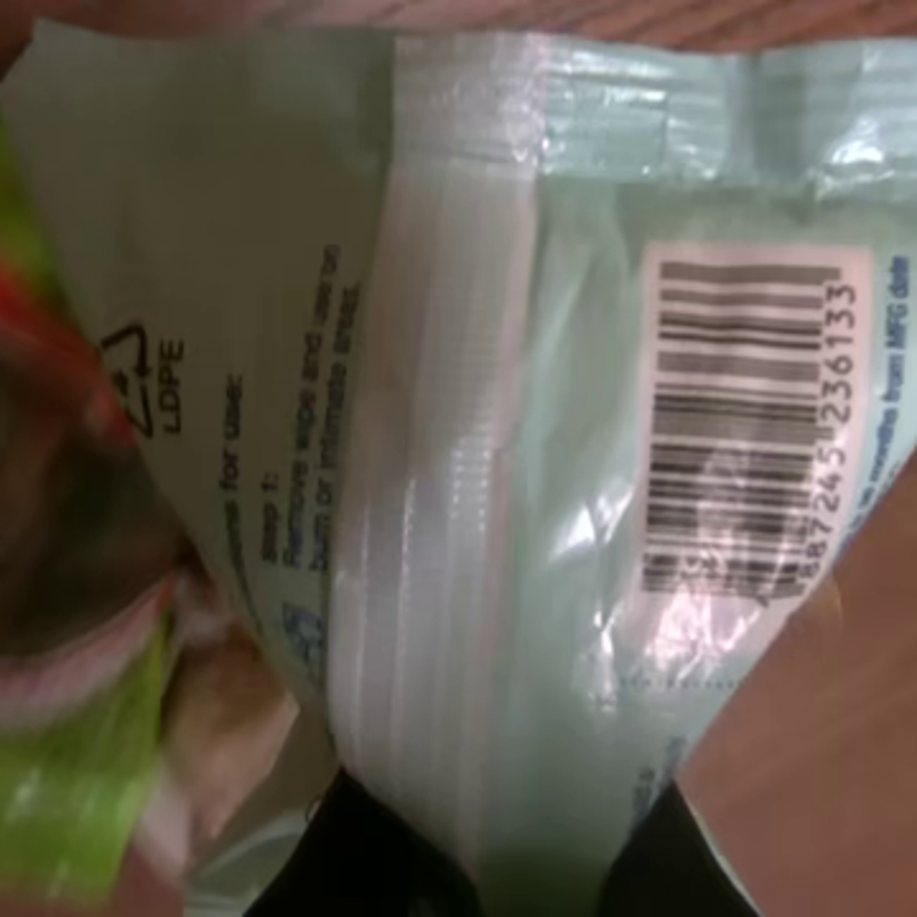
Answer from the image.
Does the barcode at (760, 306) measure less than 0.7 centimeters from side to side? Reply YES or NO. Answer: NO
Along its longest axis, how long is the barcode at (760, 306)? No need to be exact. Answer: approximately 3 centimeters
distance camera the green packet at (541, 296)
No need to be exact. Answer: approximately 7 centimeters
